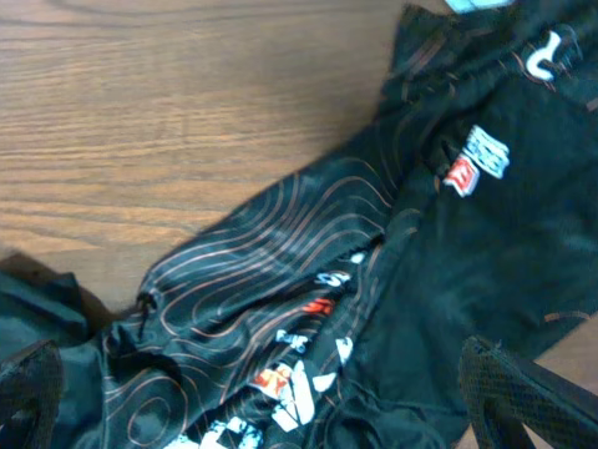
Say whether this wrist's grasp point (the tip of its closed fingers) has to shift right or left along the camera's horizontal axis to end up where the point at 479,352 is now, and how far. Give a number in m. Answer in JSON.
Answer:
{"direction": "right", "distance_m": 0.049}

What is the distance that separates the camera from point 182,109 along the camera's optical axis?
0.339 m

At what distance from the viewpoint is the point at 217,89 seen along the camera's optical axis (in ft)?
1.121

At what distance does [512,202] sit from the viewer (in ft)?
1.012

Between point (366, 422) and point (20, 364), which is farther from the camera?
point (366, 422)

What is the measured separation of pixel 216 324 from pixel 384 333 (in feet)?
0.406

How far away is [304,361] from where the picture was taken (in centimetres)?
29.4

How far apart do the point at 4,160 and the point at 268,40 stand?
10.08 inches

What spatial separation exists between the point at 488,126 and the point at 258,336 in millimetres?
231

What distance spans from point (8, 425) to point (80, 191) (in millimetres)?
287

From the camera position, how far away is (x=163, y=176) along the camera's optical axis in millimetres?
329

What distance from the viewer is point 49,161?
33.1cm

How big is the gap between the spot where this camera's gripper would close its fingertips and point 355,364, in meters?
0.216

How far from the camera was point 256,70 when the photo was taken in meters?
0.344

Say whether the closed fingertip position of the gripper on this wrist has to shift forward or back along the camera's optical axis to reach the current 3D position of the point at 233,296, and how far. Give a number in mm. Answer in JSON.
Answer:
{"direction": "forward", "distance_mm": 209}

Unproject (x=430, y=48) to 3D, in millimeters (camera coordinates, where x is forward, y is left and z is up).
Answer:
(341, -106, 144)

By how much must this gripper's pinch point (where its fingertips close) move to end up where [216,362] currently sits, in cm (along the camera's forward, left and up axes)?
(20.2, 5.2, -6.8)

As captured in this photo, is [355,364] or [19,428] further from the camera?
[355,364]

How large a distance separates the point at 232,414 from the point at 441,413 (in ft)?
0.480

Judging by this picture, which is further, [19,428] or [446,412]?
[446,412]

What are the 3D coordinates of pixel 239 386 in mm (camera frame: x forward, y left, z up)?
(290, 43, -117)

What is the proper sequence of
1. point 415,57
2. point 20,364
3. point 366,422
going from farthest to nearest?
point 415,57 → point 366,422 → point 20,364

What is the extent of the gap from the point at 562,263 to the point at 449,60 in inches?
6.87

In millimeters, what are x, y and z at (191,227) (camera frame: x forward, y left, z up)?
(323, 88, -2)

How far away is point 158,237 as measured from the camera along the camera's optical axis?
32.1cm

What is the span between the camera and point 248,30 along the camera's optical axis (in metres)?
0.350

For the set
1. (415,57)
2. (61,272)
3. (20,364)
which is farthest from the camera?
(415,57)
